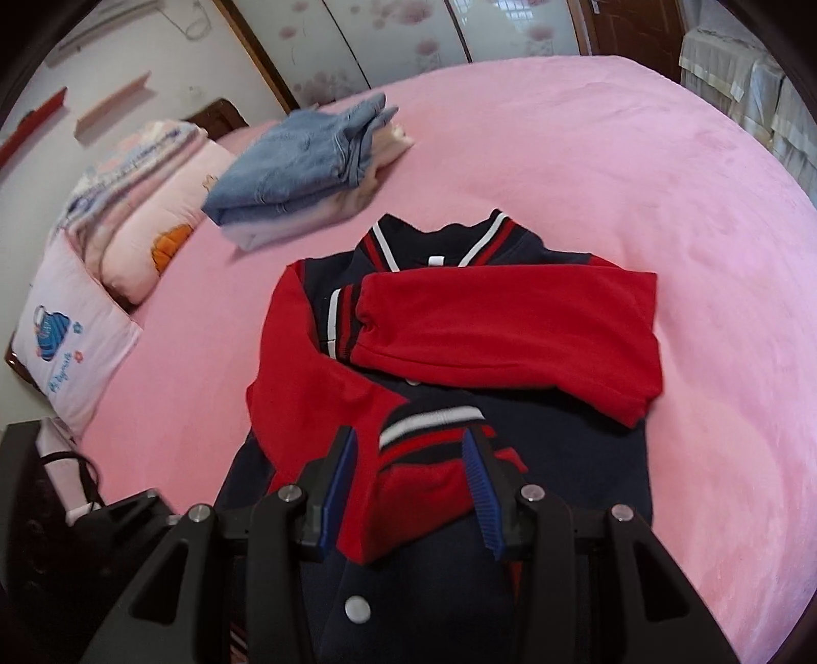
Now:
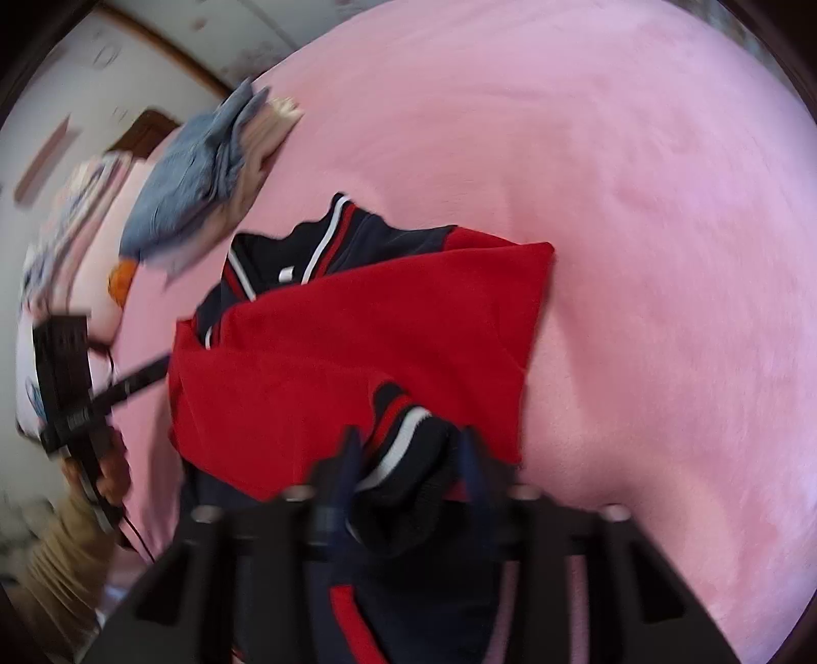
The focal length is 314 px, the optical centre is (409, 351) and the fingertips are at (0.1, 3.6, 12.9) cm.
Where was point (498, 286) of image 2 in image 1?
[632, 292]
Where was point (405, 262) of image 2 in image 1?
[567, 267]
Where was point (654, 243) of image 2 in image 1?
[712, 284]
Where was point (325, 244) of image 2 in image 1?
[484, 243]
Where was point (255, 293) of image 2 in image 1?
[399, 268]
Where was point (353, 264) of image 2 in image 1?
[516, 262]
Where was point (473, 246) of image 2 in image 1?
[612, 266]
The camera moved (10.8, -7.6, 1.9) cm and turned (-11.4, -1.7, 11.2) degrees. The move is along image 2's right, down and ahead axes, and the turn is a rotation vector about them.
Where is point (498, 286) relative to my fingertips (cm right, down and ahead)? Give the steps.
Match in image 1: (632, 292)
Lens distortion: too large to triangulate
Estimated depth ~ 13.9 cm
Right of the camera ~ 4.1 cm
Down from the camera ~ -3.0 cm
Offset = (right, down, depth) - fingertips = (4.1, -3.0, 13.9) - (0.1, 3.6, 12.9) = (4.0, -6.6, 1.0) cm
If I closed now, would that point be between the fingertips? no
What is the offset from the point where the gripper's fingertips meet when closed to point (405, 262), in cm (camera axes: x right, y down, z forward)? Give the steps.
Match in image 1: (567, 267)
Lens distortion: too large to triangulate
Estimated depth ~ 16.5 cm
Right of the camera = (x - centre x) * depth / focal length = (405 - 409) * 16.5 / 314 = -0.2 cm
Down from the camera = (y - centre y) * depth / focal length = (262 - 351) * 16.5 / 314 = -4.7 cm
Offset = (right, down, depth) - fingertips = (-0.2, -4.7, 16.5) - (0.1, 3.6, 12.9) = (-0.3, -8.3, 3.6) cm
If I closed now, would that point be between the fingertips? no
